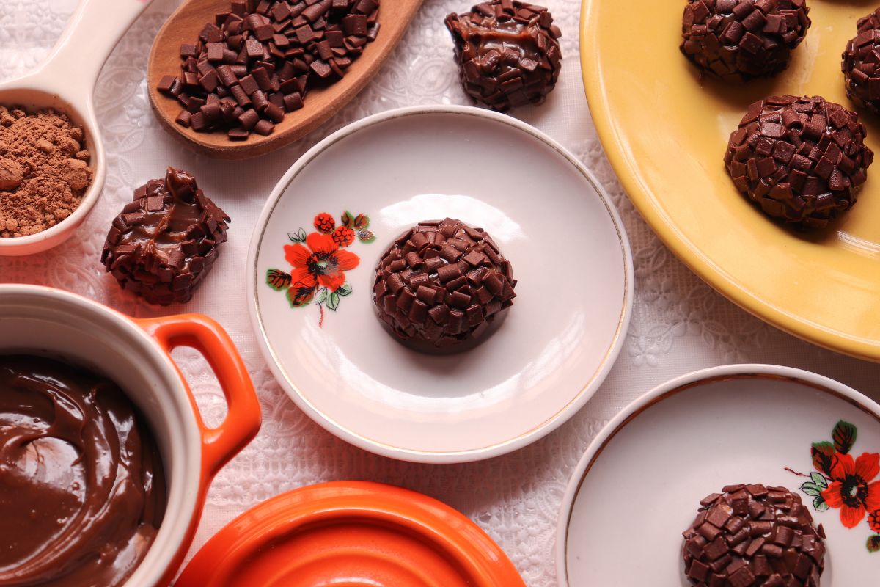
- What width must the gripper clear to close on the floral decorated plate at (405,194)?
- 10.9 centimeters
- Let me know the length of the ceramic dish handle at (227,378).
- 3.4 centimeters
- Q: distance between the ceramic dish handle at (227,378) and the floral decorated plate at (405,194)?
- 9.6 centimeters
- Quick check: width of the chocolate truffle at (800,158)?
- 3.8 centimeters
